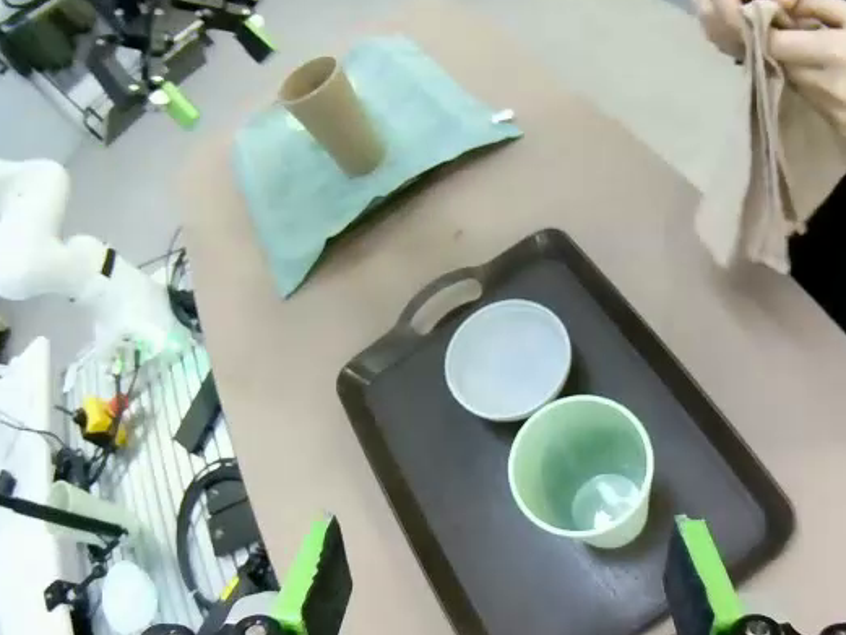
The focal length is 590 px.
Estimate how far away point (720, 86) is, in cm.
178.7
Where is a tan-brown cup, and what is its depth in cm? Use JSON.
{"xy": [317, 93], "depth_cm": 60.2}
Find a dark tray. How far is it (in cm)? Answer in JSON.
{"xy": [541, 604], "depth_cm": 47.0}
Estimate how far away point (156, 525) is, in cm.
81.0
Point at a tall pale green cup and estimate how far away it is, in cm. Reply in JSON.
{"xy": [580, 466], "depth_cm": 45.2}
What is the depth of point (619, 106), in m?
1.863
